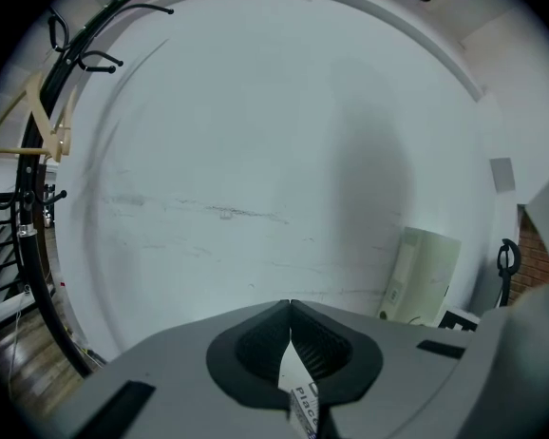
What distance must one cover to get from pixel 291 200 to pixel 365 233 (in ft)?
0.583

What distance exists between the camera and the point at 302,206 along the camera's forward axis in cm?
27.3

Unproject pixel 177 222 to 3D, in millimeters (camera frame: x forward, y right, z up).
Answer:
(276, -206, -5)

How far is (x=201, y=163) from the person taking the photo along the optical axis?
0.269 m

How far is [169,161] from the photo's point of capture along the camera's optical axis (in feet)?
0.881

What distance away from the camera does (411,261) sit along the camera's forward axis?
0.777ft

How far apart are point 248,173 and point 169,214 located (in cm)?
19.0

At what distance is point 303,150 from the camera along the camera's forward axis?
0.876 ft

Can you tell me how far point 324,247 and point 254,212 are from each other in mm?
157

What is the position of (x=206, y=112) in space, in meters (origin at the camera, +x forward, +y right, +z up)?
(0.262, -0.150, 0.231)

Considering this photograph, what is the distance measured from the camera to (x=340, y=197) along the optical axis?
0.893 ft

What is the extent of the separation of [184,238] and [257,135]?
0.256 m

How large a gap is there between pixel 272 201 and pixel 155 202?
0.855ft

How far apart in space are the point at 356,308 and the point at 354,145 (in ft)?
1.278

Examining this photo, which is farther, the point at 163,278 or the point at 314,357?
the point at 163,278

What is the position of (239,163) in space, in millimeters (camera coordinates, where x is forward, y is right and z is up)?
(269, -68, 108)

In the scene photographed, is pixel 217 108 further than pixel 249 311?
Yes

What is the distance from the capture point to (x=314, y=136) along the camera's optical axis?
0.265 metres

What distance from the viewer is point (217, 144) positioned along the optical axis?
0.874 feet

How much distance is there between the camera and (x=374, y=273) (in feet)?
0.925

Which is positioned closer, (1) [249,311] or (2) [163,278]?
(1) [249,311]
